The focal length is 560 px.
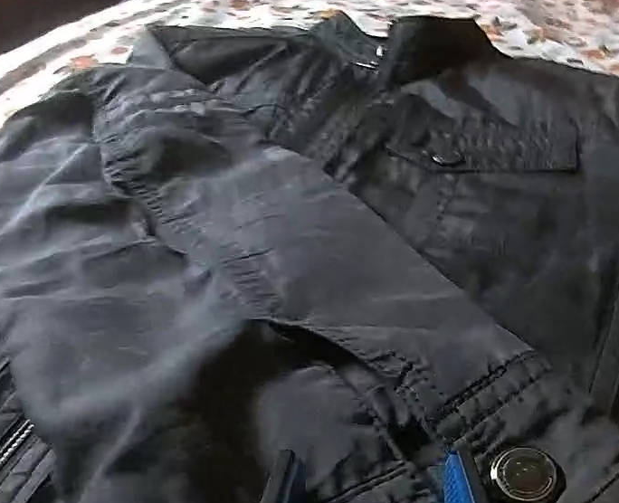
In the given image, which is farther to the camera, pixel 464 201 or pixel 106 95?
pixel 106 95

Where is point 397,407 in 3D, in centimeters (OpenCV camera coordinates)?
(2.2, 4.0, 13.7)

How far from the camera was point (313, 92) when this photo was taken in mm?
405

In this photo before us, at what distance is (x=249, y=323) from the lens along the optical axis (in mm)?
166

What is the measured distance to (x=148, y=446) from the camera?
0.399 feet

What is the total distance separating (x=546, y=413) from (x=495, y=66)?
0.367 metres

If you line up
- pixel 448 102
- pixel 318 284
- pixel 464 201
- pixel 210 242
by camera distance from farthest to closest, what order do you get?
pixel 448 102 → pixel 464 201 → pixel 210 242 → pixel 318 284

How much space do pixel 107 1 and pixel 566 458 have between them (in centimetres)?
178.5

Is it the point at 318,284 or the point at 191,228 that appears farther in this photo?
the point at 191,228

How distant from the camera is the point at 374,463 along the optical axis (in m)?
0.123

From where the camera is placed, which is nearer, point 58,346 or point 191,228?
point 58,346

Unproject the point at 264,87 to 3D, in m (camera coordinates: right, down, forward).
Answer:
(-0.037, -0.129, 0.422)

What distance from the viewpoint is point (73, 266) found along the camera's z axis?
22.1 cm

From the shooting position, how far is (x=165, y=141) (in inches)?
12.75

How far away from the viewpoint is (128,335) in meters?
0.173

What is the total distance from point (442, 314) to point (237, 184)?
6.05 inches

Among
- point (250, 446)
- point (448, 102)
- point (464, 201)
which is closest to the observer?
point (250, 446)

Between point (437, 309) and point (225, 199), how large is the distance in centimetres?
14.2

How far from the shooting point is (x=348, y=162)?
0.315 meters

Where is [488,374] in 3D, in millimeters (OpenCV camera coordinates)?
(46, 31, 136)

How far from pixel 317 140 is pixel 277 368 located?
0.216 metres

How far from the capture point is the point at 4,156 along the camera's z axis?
1.157 feet

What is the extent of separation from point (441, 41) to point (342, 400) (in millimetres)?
385
